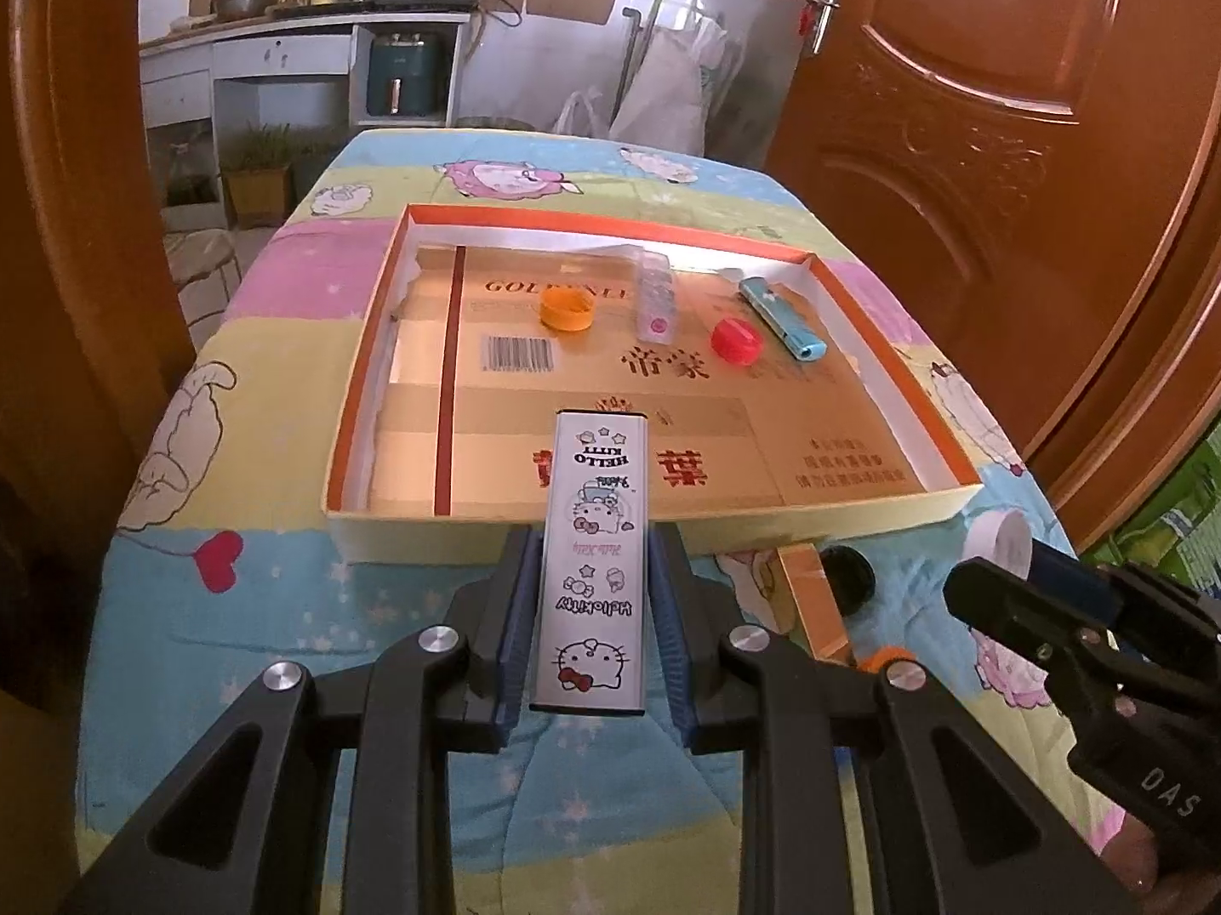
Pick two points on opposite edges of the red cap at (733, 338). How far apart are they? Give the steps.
Physical span ≈ 3.1 cm
Opposite edges: (716, 326), (759, 358)
Span in the image = √((759 − 716)² + (358 − 326)²) = 54 px
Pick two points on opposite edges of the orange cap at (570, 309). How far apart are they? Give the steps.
Physical span ≈ 3.0 cm
Opposite edges: (539, 307), (595, 311)
Span in the image = √((595 − 539)² + (311 − 307)²) = 56 px
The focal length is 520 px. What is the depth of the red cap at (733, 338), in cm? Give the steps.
Depth = focal length × physical span / span in the image = 520 × 3.1 / 54 = 29.9 cm
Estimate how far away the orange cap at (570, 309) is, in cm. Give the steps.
Depth = focal length × physical span / span in the image = 520 × 3.0 / 56 = 27.9 cm
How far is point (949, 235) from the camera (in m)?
0.595
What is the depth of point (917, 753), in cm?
4.8
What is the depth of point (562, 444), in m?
0.133
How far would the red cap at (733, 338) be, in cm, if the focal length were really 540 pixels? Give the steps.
Depth = focal length × physical span / span in the image = 540 × 3.1 / 54 = 31.0 cm
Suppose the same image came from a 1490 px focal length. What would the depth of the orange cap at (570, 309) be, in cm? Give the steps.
Depth = focal length × physical span / span in the image = 1490 × 3.0 / 56 = 79.8 cm
